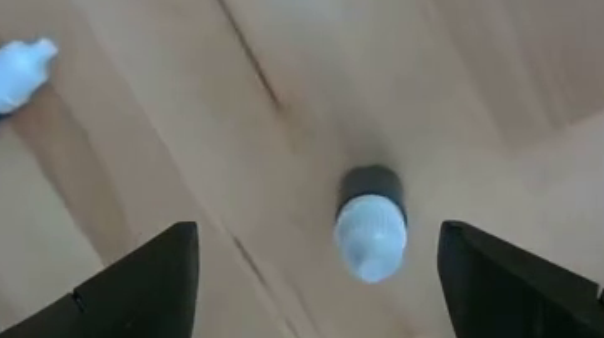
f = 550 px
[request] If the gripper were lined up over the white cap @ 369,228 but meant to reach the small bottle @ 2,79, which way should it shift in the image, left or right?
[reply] left
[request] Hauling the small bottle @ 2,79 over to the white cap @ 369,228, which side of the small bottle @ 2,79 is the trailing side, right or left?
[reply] left
